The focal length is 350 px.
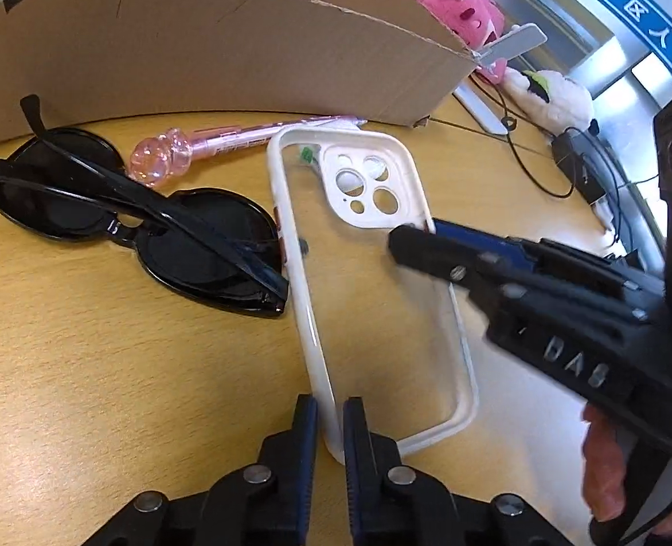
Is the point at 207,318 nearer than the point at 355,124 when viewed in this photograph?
Yes

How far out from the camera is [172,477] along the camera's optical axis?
0.093 m

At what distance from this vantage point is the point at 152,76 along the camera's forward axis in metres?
0.127

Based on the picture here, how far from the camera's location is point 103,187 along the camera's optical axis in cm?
10.0

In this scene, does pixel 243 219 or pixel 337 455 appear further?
pixel 243 219

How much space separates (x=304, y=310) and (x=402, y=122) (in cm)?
18.8

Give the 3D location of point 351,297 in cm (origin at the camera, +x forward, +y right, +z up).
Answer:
(16.1, 0.7, -1.1)

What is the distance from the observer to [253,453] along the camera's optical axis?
10.9cm

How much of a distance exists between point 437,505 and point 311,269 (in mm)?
114

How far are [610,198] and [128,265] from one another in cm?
69.2

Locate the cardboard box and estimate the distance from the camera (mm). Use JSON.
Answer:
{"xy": [213, 47], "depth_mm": 128}

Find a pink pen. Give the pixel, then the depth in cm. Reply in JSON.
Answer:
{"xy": [236, 136], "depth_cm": 15.9}

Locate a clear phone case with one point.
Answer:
(374, 317)

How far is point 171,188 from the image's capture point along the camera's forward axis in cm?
14.2

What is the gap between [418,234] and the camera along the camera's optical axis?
5.77 inches

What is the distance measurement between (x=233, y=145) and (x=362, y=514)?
0.158m

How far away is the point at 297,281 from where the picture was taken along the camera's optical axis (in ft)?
0.434

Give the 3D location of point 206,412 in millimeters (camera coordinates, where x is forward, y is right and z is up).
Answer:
(109, -45, -47)

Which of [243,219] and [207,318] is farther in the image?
[243,219]

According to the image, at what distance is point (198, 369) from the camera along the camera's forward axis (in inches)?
4.51
